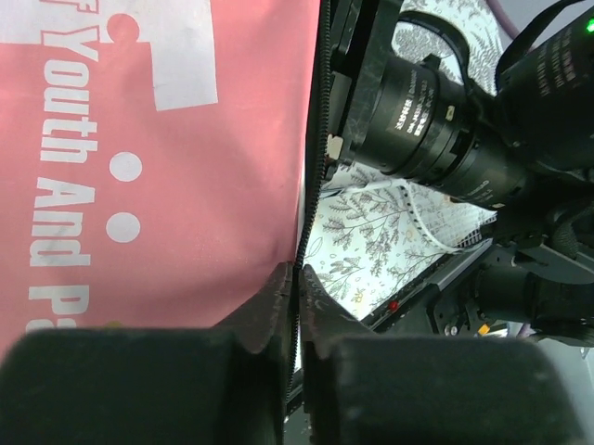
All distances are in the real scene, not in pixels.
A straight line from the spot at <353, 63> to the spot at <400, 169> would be 6 cm long.
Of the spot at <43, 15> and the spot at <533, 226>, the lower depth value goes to the spot at <43, 15>.
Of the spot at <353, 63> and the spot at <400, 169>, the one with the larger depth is the spot at <400, 169>.
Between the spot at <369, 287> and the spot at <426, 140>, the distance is 20 cm.
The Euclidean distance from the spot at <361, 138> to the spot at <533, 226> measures 12 cm.
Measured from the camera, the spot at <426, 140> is 17 cm away.
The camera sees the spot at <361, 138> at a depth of 15 cm.
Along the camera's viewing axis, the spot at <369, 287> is 34 cm out.
